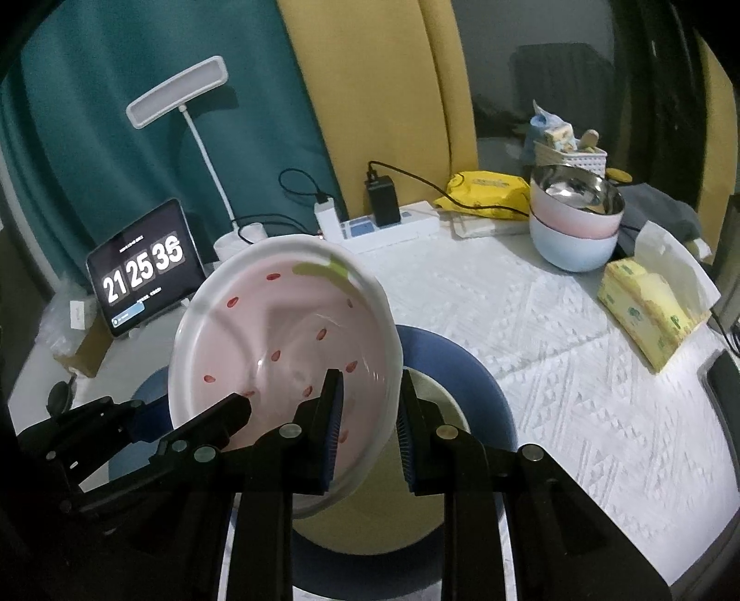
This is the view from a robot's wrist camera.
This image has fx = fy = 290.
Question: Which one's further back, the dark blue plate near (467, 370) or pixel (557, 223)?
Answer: Pixel (557, 223)

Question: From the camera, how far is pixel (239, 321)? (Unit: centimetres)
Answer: Roughly 14.6 cm

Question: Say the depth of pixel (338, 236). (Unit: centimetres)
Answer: Roughly 39.6 cm

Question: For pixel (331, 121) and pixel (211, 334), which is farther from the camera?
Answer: Pixel (331, 121)

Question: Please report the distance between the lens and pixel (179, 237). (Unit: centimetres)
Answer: Roughly 40.4 cm

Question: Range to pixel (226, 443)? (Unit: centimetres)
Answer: Roughly 10.9 cm

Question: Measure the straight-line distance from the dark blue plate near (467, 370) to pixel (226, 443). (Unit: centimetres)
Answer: Roughly 13.2 cm

